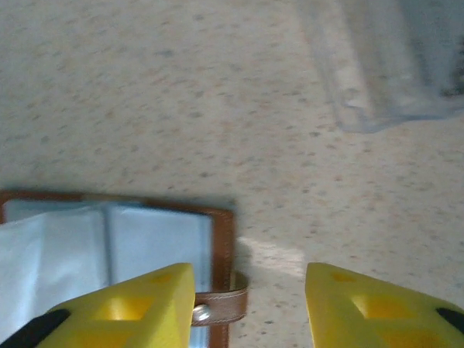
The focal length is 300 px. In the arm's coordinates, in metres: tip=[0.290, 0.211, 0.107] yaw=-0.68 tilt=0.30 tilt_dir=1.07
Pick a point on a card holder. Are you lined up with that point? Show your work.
Card holder: pixel (221, 287)
Spot straight below the gripper: (257, 195)
Gap right in the image ≈ -0.022 m
Gap up in the image ≈ -0.057 m
Image right, in the arm's axes = (cos(yaw), sin(yaw)) = (cos(-0.68), sin(-0.68)) = (0.778, -0.629)
Image up, in the arm's axes = (-sin(yaw), cos(yaw)) = (0.629, 0.778)
Move = gap right · image right + gap up · image up = -0.022 · (0.778, -0.629) + (-0.057) · (0.629, 0.778) = (-0.053, -0.031) m
New position = tip + move = (0.290, 0.211) + (-0.053, -0.031) = (0.237, 0.180) m
Distance to move = √((-0.053)² + (-0.031)²) = 0.061 m
Lined up (within 0.02 m)? 0.061 ≥ 0.02, so no
